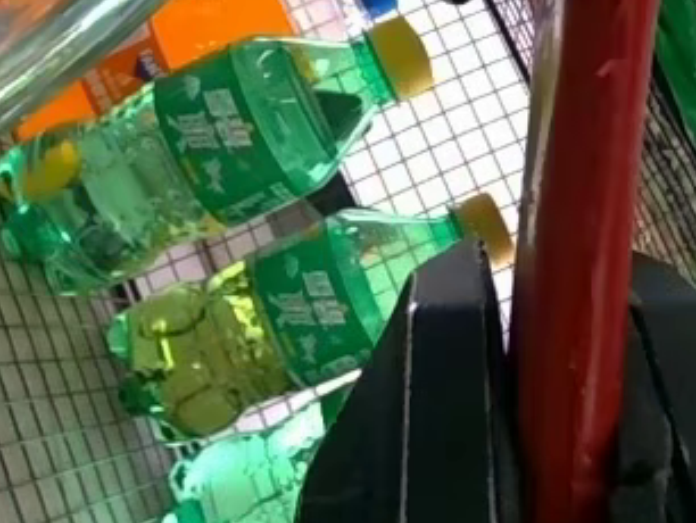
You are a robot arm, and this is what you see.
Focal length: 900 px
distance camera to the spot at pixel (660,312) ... 76mm
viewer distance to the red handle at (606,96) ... 63mm
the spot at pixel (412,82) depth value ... 322mm
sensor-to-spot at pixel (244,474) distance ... 339mm
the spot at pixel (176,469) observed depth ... 359mm
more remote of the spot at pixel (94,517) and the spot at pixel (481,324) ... The spot at pixel (94,517)
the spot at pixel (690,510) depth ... 62mm
